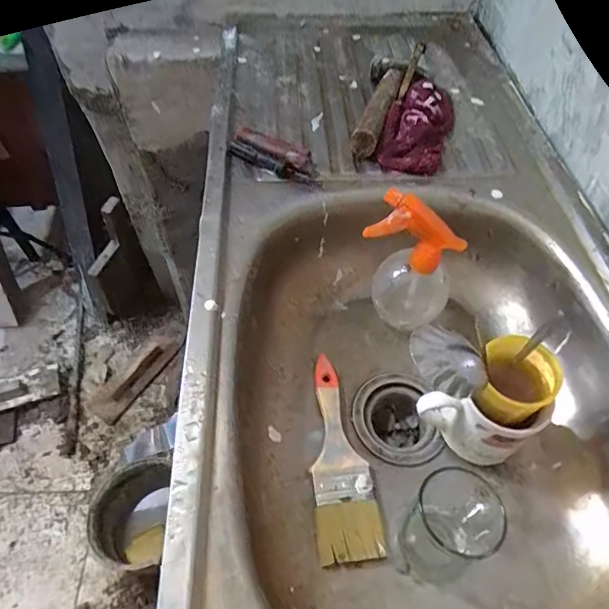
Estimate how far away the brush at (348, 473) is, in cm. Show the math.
Edges: (323, 353), (352, 563)
True size parallel to the image plane ≈ 22.1 cm
Size in pixels = √((352 − 323)² + (563 − 353)²) = 212 px
Focal length ≈ 460 px
Depth = focal length × true size / size in pixels = 460 × 22.1 / 212 = 48.0 cm
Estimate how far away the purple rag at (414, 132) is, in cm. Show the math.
Edges: (427, 78), (396, 172)
True size parallel to the image plane ≈ 13.3 cm
Size in pixels = √((427 − 396)² + (172 − 78)²) = 99 px
Depth = focal length × true size / size in pixels = 460 × 13.3 / 99 = 61.8 cm
